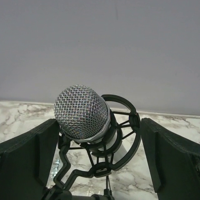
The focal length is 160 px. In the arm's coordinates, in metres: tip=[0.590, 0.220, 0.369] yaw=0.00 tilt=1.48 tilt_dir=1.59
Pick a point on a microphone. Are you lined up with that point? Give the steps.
Microphone: at (81, 111)
Spot straight below the gripper: (99, 122)
Offset right in the image ≈ -0.009 m
Offset up in the image ≈ -0.001 m
Image right, in the arm's axes = (cos(yaw), sin(yaw)) = (cos(0.00), sin(0.00)) = (1.000, 0.000)
Image up, in the arm's axes = (-sin(yaw), cos(yaw)) = (0.000, 1.000)
Move = offset right * image right + offset up * image up = -0.009 * (1.000, 0.000) + (-0.001) * (0.000, 1.000) = (-0.009, -0.001) m
New position = tip + move = (0.590, 0.220) + (-0.009, -0.001) = (0.581, 0.219) m
Distance to move = sqrt((-0.009)^2 + (-0.001)^2) = 0.009 m
Lined up (within 0.02 m)? 0.009 < 0.02, so yes
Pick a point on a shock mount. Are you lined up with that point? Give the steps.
Shock mount: at (134, 121)
Spot straight below the gripper: (99, 122)
Offset right in the image ≈ 0.030 m
Offset up in the image ≈ 0.013 m
Image right, in the arm's axes = (cos(yaw), sin(yaw)) = (cos(0.00), sin(0.00)) = (1.000, 0.000)
Image up, in the arm's axes = (-sin(yaw), cos(yaw)) = (0.000, 1.000)
Move = offset right * image right + offset up * image up = 0.030 * (1.000, 0.000) + 0.013 * (0.000, 1.000) = (0.030, 0.013) m
New position = tip + move = (0.590, 0.220) + (0.030, 0.013) = (0.620, 0.233) m
Distance to move = sqrt(0.030^2 + 0.013^2) = 0.033 m
Lined up (within 0.02 m)? 0.033 >= 0.02, so no
